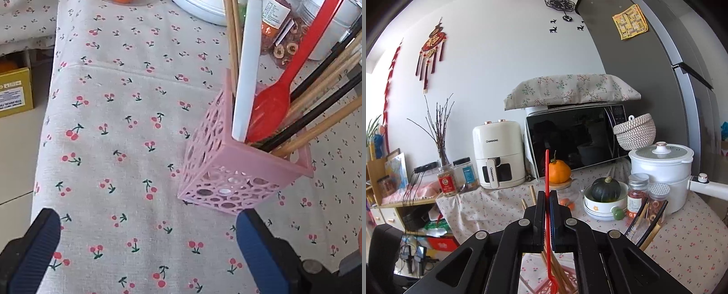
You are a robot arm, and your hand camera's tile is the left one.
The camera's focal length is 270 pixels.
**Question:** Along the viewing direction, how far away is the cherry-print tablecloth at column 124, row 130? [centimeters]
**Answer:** 25.8 centimeters

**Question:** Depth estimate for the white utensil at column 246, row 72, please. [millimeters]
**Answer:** 130 millimeters

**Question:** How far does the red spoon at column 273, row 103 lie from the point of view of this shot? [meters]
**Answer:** 0.165 meters

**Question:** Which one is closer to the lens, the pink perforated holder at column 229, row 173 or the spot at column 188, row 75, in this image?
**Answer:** the pink perforated holder at column 229, row 173

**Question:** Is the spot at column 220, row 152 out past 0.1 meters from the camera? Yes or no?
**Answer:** yes

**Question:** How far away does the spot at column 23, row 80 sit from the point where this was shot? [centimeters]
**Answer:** 47.5 centimeters

